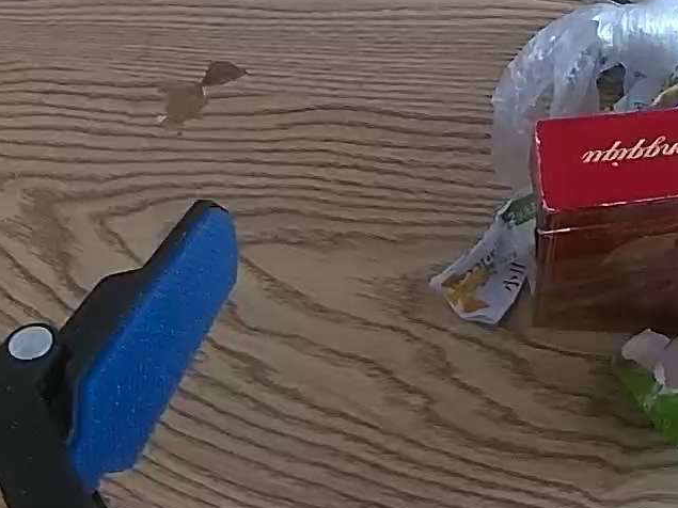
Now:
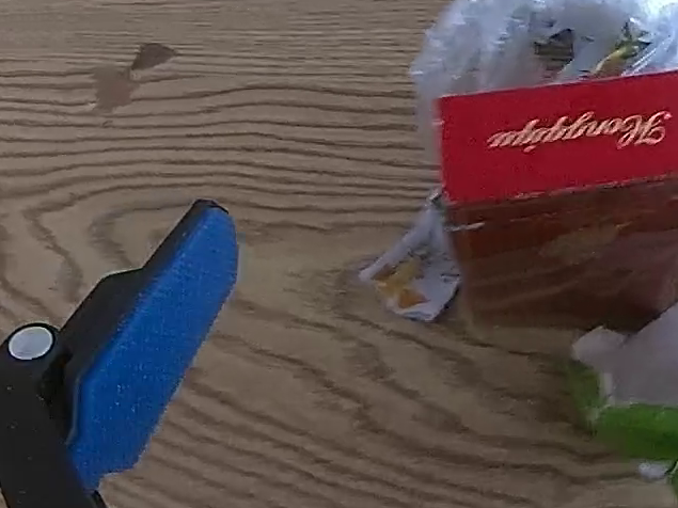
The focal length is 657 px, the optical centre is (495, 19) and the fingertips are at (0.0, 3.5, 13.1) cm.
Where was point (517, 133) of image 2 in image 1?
[605, 152]
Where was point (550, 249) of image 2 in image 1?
[617, 255]
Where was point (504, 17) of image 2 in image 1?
[576, 54]
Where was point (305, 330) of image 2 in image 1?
[374, 331]
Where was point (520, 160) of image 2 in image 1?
[608, 174]
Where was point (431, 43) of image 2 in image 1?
[513, 74]
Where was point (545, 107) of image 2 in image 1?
[626, 130]
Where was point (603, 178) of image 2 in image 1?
[674, 192]
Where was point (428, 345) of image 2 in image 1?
[489, 346]
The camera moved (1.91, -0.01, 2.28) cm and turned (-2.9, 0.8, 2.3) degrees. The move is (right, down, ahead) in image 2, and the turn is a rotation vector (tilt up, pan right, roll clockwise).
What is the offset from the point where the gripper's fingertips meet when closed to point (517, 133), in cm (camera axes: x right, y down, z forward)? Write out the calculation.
Same point in image 1: (605, 152)
Lens distortion: small
Corrected for the turn = (605, 152) rotated by (2.9, -0.8, -2.3) degrees = (599, 113)
Parallax in x = 599 − 517 = 82 px
Pixels from centre = 599 − 495 = 104 px
Depth = (focal length × move right − pixels from centre × move ahead) ÷ parallax = (657 × 1.91 − 104 × 2.28) ÷ 82 = (1254.87 − 237.12) ÷ 82 = 1017.75 ÷ 82 = 12.4 cm
Right of the camera = (x − centre x) × depth ÷ focal length = (517 − 495) × 12.4 ÷ 657 = 0.4 cm
Down from the camera = (y − centre y) × depth ÷ focal length = (133 − 19) × 12.4 ÷ 657 = 2.2 cm
From the fingertips = (right, down, depth) − fingertips = (0.4, 2.2, 12.4) − (0.0, 3.5, 13.1) = (0.4, -1.3, -0.7) cm
Would the fingertips close on that exact spot? maybe
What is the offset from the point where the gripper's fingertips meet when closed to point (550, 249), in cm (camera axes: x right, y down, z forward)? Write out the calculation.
Same point in image 1: (617, 255)
Lens distortion: too large to triangulate
Estimated depth ≈ 13.6 cm
Right of the camera ≈ 1.2 cm
Down from the camera ≈ 5.0 cm
From the fingertips = (right, down, depth) − fingertips = (1.2, 5.0, 13.6) − (0.0, 3.5, 13.1) = (1.2, 1.5, 0.5) cm
Would the fingertips close on that exact spot? maybe
